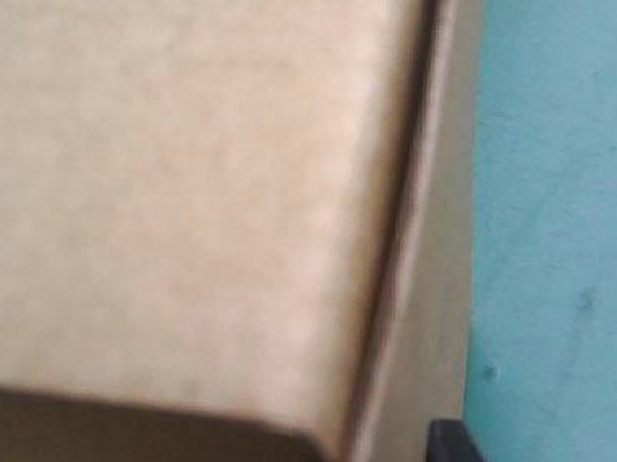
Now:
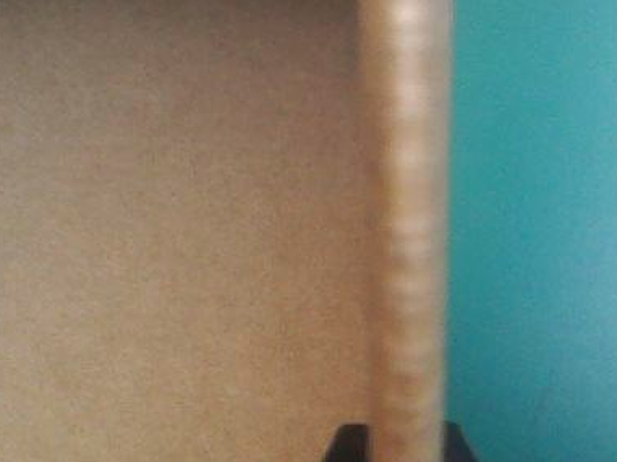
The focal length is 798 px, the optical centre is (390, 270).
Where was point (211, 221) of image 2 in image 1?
out of view
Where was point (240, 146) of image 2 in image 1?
out of view
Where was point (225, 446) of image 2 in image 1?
out of view
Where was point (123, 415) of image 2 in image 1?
out of view
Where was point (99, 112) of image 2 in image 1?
out of view
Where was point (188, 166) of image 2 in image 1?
out of view
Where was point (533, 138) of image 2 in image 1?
out of view
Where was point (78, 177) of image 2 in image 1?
out of view
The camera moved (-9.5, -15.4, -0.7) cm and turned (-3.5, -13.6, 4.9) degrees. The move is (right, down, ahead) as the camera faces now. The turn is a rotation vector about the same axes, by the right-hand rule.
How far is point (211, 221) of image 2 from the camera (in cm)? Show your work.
In image 1: out of view, so can't triangulate
Estimated depth: about 16.1 cm
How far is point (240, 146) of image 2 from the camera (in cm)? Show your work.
In image 1: out of view, so can't triangulate
Estimated depth: about 15.8 cm
